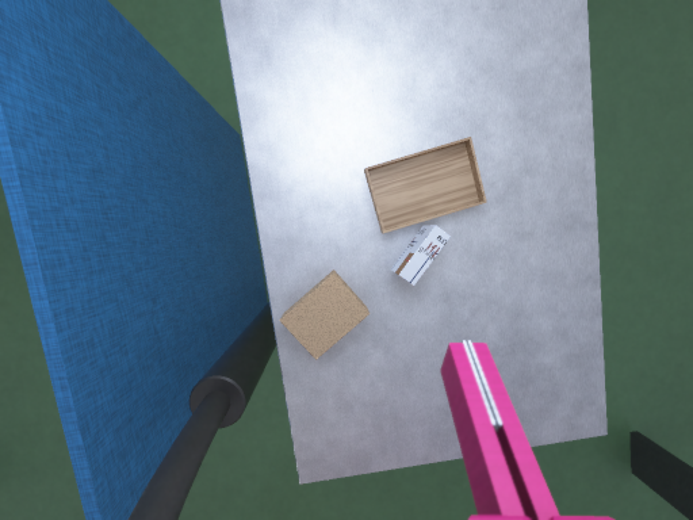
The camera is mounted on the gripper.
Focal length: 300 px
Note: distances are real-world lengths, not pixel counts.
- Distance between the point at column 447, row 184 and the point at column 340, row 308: 0.26 m
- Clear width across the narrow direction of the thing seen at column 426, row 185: 0.10 m
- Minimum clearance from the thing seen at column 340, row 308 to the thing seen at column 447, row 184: 0.10 m
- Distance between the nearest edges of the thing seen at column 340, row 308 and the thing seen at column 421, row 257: 0.07 m
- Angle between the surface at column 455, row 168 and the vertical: 90 degrees
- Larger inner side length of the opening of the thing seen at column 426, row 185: 0.16 m
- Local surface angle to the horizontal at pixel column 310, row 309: 0 degrees
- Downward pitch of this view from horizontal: 84 degrees
